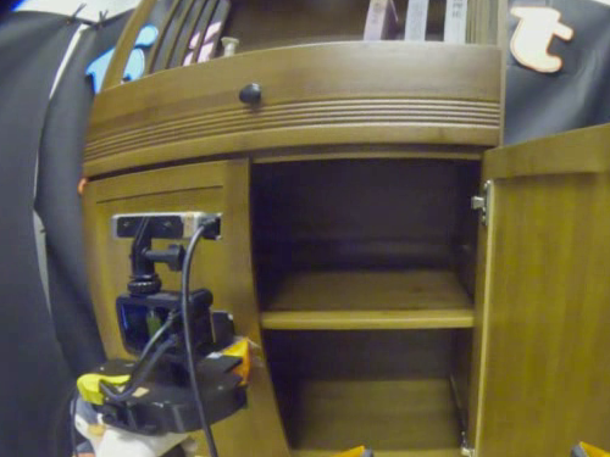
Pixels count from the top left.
Distance of the spot at (397,399) from the lens?
a. 1014 mm b. 714 mm
Answer: b
Can you tell how far the spot at (558,424) is from the camera?
a. 430 mm b. 92 mm c. 199 mm
Answer: c
I'm wondering how far the spot at (595,416) is from the spot at (397,399).
a. 335 mm b. 634 mm
Answer: b
Tell me the distance between the camera and the spot at (330,263).
a. 304 mm b. 820 mm c. 1346 mm d. 499 mm
Answer: b
What is the true 3D distance from the spot at (558,424) to the spot at (422,110)?
a. 385 mm b. 699 mm
Answer: a
What is the distance between the camera and the spot at (214,202)?
a. 1014 mm b. 477 mm
Answer: b
Judging from the image, how far is the spot at (386,113) from the spot at (330,263)?
a. 1362 mm b. 661 mm c. 949 mm d. 460 mm
Answer: d
Out of the spot at (595,416) and the spot at (386,113), which one is the farther away?
a. the spot at (386,113) b. the spot at (595,416)
Answer: a
